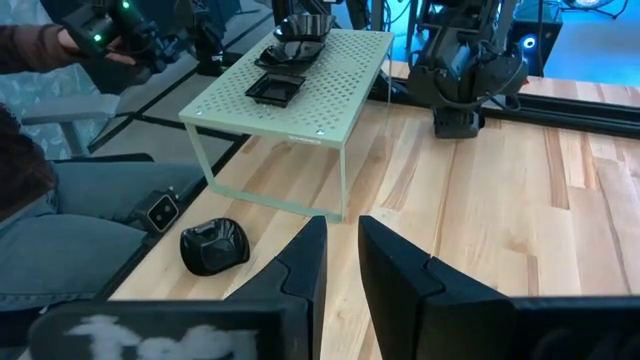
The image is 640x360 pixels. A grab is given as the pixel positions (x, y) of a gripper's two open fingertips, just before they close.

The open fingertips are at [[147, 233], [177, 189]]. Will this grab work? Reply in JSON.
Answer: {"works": true}

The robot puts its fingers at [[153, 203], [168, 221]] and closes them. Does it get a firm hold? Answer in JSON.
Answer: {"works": true}

